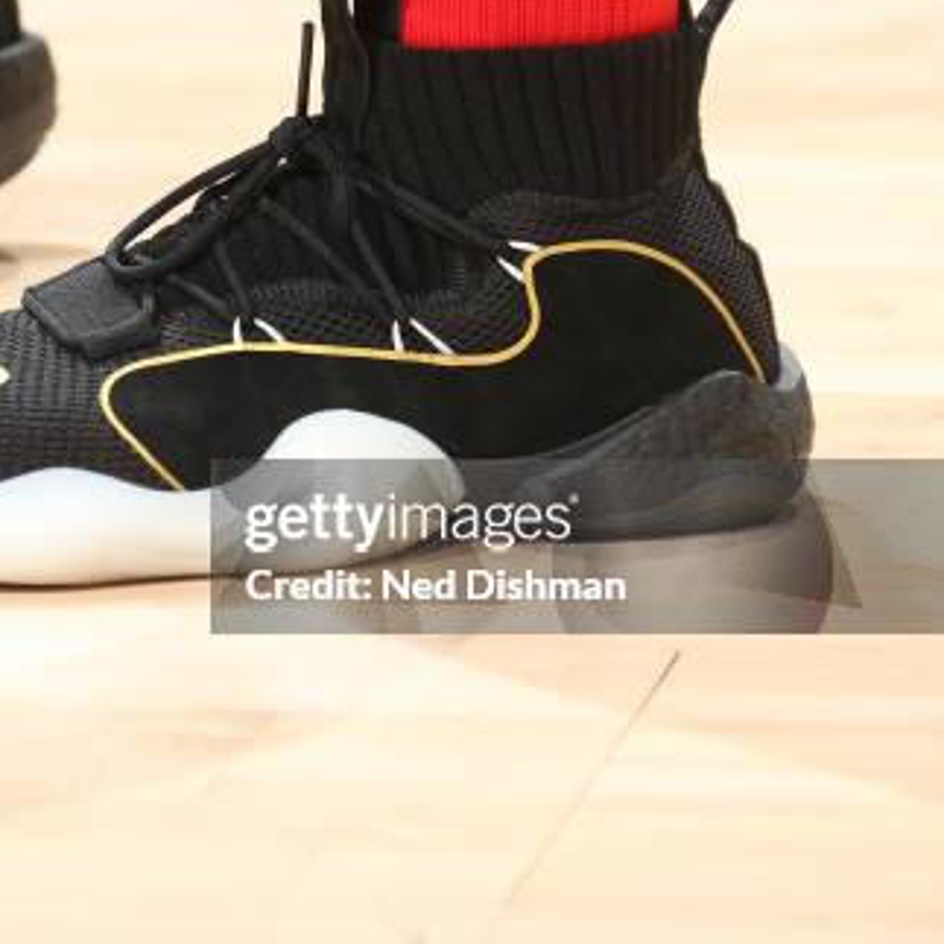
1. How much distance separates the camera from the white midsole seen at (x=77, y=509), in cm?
153.3 centimetres.
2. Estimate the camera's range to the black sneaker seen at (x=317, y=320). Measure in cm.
154.9 centimetres.
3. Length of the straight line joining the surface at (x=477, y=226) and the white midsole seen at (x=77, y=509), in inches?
5.6 inches.
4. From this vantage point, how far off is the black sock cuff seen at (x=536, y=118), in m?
1.547 metres.
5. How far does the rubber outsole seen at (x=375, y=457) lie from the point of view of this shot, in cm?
154.3 centimetres.
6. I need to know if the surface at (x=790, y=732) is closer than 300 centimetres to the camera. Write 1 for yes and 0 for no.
1
